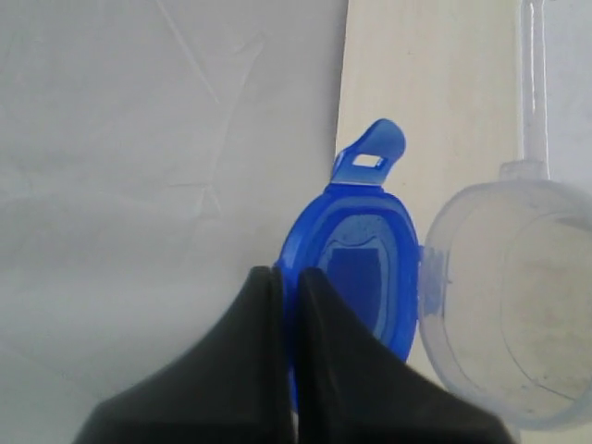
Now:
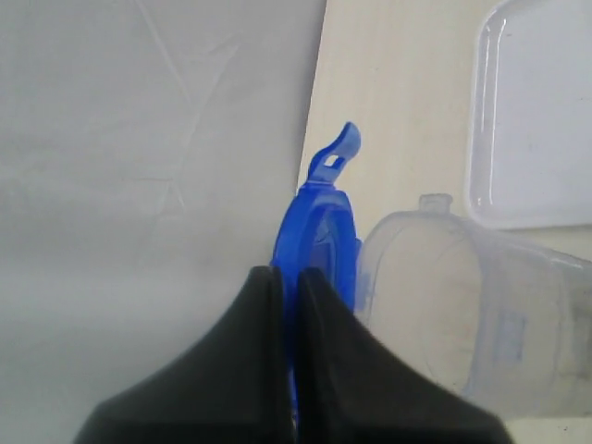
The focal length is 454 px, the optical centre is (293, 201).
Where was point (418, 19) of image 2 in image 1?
out of view
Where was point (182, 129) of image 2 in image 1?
[213, 132]
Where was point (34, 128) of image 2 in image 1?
[70, 140]
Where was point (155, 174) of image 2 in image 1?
[189, 179]
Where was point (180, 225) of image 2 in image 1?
[217, 228]
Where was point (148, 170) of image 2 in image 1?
[182, 176]
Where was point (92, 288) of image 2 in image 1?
[134, 296]
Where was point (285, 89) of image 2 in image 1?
[313, 85]
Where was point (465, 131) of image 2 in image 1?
[513, 109]
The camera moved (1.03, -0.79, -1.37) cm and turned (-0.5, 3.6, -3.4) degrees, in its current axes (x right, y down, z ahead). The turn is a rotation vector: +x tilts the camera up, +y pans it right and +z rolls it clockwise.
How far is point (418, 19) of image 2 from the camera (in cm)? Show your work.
Same point in image 1: out of view, so can't triangulate
Estimated depth ≈ 49.7 cm
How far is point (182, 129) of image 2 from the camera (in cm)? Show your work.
Same point in image 1: (213, 132)
Lens distortion: small
Without the rotation = (213, 132) rotated by (0.5, -3.6, 3.4) degrees = (188, 121)
Shift in y = 121 - 129 = -8 px, too small to triangulate
Estimated depth ≈ 62.0 cm
